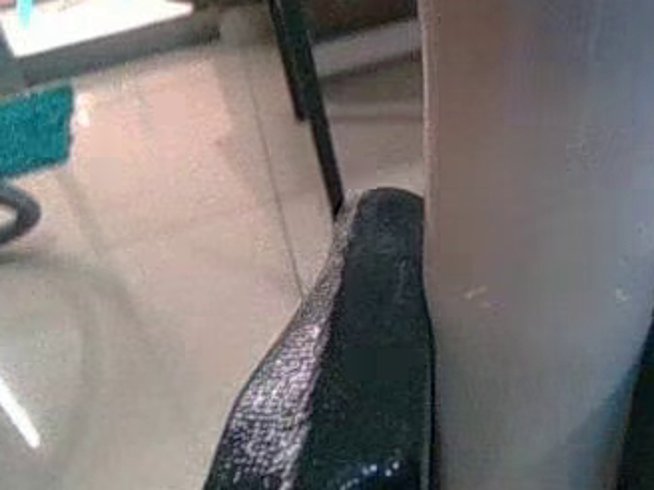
The point at (559, 415) sits 69 mm from the camera.
The actual distance between the point at (132, 389) and the point at (629, 471) is close to 991 mm.
Relative to the camera, the point at (559, 435) sits at a depth of 70 mm.
The photo places the point at (2, 397) at a depth of 1060 mm.
In terms of distance to the camera, between the point at (132, 389) and the point at (501, 365) the larger belongs to the point at (132, 389).
